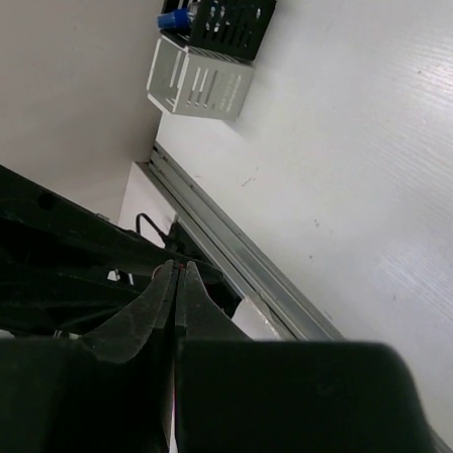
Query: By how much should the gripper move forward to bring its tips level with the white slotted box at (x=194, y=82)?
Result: 35.9 cm
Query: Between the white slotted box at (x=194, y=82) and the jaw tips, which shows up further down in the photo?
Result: the jaw tips
